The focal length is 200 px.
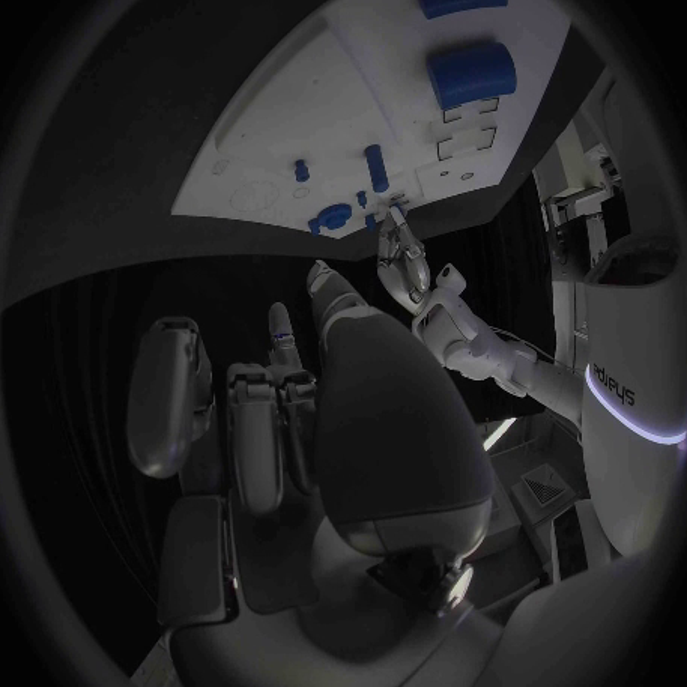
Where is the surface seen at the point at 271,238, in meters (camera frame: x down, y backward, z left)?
(-0.171, -0.371, 0.144)

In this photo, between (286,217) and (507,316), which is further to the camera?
(507,316)

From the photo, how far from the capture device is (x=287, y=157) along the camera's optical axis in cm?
15.1

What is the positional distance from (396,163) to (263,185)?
16.8cm

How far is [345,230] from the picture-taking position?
452 millimetres

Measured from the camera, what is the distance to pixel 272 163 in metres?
0.152

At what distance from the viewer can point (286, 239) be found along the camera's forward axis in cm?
40.6

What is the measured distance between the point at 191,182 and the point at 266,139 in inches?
3.60

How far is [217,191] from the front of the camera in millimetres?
172

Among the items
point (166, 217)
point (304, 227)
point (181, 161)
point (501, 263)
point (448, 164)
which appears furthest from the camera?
point (501, 263)

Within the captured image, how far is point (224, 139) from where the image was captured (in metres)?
0.104

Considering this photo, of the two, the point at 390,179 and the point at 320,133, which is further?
the point at 390,179

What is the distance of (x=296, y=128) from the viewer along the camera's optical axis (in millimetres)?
121

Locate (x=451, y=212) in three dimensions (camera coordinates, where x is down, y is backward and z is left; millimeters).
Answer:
(-279, -457, -293)

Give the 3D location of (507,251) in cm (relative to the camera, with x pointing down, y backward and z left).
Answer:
(-49.5, -106.3, -111.8)

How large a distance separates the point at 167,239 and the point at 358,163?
279 millimetres

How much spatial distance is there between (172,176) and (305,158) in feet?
0.442

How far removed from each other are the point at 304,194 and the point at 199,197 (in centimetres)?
14.0

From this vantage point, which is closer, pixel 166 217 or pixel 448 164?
pixel 166 217

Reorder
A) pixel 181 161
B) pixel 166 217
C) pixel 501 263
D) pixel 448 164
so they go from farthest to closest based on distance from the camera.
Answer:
pixel 501 263 → pixel 448 164 → pixel 166 217 → pixel 181 161

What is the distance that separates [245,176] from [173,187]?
0.261ft

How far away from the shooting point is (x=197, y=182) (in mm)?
145

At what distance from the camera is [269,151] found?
135mm
